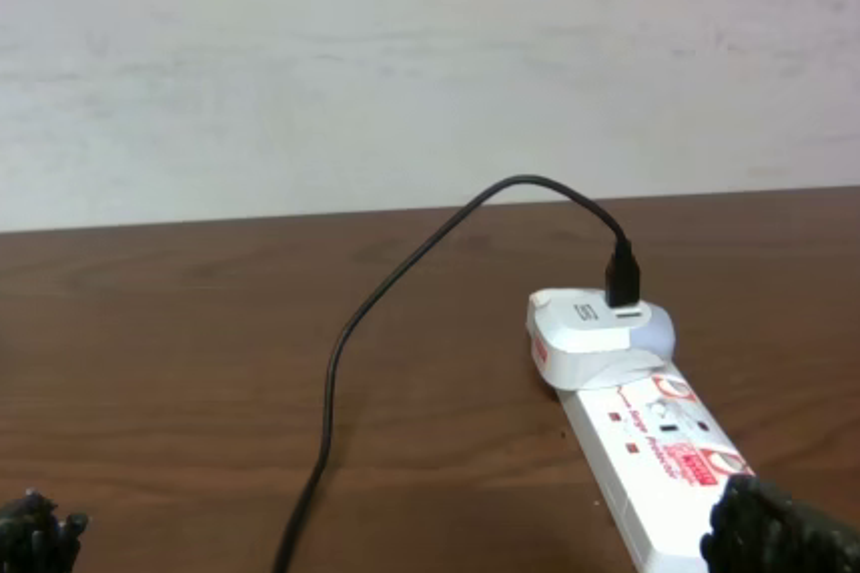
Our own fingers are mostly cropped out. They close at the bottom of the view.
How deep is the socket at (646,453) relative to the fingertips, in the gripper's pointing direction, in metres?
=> 0.170 metres
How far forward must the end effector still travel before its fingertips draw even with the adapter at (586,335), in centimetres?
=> 22.4 centimetres
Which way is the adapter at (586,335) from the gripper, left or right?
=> Right
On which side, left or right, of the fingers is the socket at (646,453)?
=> Right
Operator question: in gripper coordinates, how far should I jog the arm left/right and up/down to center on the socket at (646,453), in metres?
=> 0.125 metres right, 0.110 metres down
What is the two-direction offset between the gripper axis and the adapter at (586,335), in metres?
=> 0.109 metres right, 0.077 metres down
